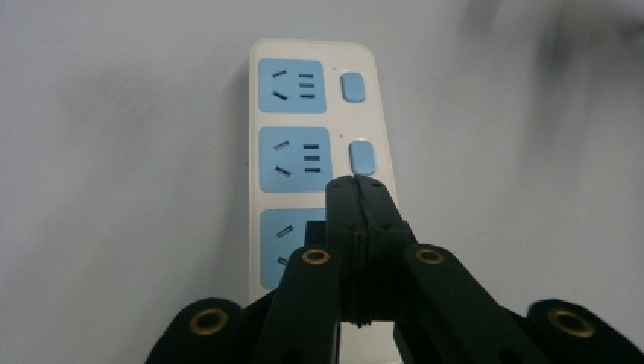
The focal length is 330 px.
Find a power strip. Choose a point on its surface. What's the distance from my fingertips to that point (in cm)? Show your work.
Where the fingertips would meet: pixel (352, 201), depth ≈ 11.2 cm
Power strip: pixel (318, 131), depth ≈ 16.3 cm
Ahead = object depth − fingertip depth = 16.3 − 11.2 = 5.1 cm
Right of the fingertips ≈ -1.2 cm
Down from the fingertips ≈ -3.1 cm
Total distance = √(ahead² + right² + down²) = √(5.1² + (-1.2)² + (-3.1)²) = 6.1 cm
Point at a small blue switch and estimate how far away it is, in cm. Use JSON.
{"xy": [360, 147], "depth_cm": 16.2}
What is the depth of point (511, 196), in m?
0.200
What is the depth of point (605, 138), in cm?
22.8
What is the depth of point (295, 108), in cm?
16.5
